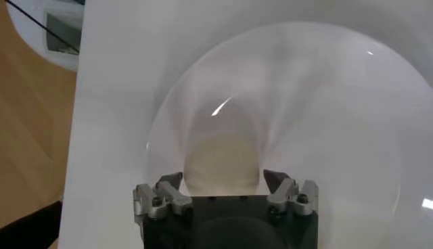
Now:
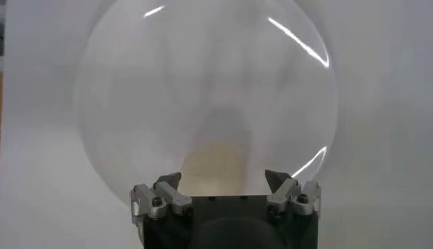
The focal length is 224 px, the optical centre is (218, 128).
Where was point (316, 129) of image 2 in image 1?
[413, 221]
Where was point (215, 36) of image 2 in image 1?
[305, 99]
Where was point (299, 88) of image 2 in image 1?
[398, 170]
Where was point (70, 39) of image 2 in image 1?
[140, 87]
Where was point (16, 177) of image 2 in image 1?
[76, 226]
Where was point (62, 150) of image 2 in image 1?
[123, 205]
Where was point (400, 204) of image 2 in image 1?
out of view
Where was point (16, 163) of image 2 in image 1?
[77, 211]
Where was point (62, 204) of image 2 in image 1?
out of view
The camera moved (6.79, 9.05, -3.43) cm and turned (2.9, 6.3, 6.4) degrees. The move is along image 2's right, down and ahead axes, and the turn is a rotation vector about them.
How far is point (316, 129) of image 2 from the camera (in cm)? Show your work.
Same point in image 1: (413, 221)
Lens distortion: small
Without the rotation = (413, 221) rotated by (-2.9, -6.3, -6.4) degrees = (385, 206)
Parallax in y = 206 - 129 = 77 px
Pixels from centre = 206 - 128 = 78 px
Depth = (focal length * move down - pixels from centre * move ahead) / parallax = (224 * 9.05 - 78 * (-3.43)) / 77 = (2027.2 - (-267.54)) / 77 = 2294.74 / 77 = 29.8 cm
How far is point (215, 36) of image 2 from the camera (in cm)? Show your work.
Same point in image 1: (305, 99)
Lens distortion: small
Without the rotation = (305, 99) rotated by (-2.9, -6.3, -6.4) degrees = (274, 103)
Parallax in y = 103 - 36 = 67 px
Pixels from centre = 103 - 128 = -25 px
Depth = (focal length * move down - pixels from centre * move ahead) / parallax = (224 * 9.05 - (-25) * (-3.43)) / 67 = (2027.2 - 85.75) / 67 = 1941.45 / 67 = 29.0 cm
